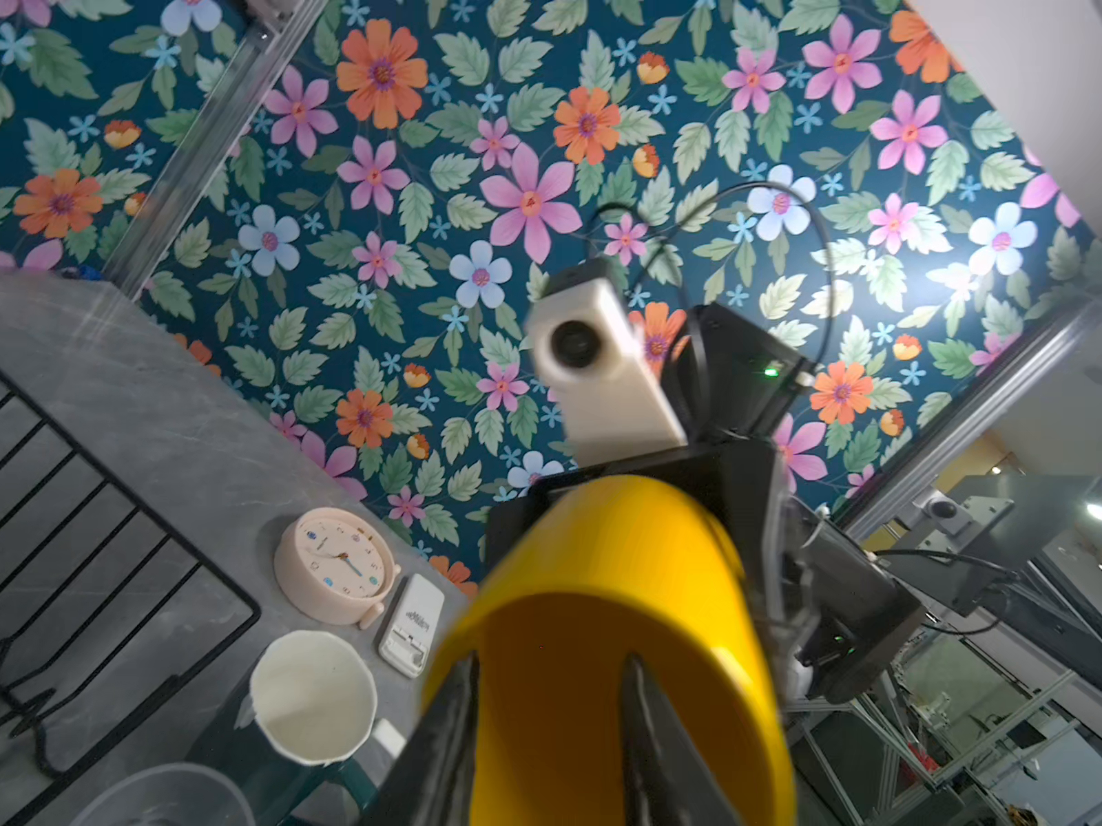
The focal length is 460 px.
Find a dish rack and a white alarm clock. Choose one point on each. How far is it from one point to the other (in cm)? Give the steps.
Dish rack: pixel (61, 678), depth ≈ 30.0 cm
White alarm clock: pixel (337, 572), depth ≈ 49.7 cm
Offset in the image plane ≈ 8.9 cm
Depth offset = 49.7 − 30.0 = 19.7 cm
Distance = √(offset in the image plane² + depth offset²) = √(8.9² + 19.7²) = 21.6 cm
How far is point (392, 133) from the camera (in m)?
0.63
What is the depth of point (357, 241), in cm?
65.7
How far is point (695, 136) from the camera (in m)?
0.62
